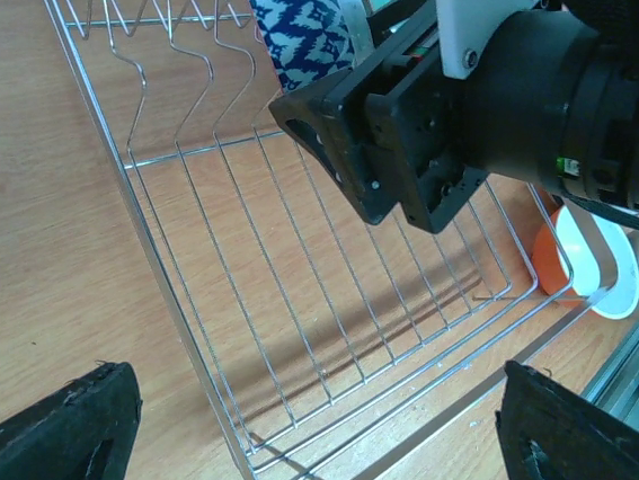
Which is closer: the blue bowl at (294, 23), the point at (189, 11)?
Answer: The blue bowl at (294, 23).
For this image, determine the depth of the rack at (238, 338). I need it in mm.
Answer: Approx. 304 mm.
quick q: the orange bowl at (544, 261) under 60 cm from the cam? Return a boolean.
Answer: True
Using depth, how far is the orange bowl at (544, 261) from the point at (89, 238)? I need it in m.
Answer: Approx. 0.398 m.
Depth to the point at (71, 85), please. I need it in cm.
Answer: Approx. 30.6 cm.
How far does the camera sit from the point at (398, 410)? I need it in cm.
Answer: Approx. 33.3 cm.
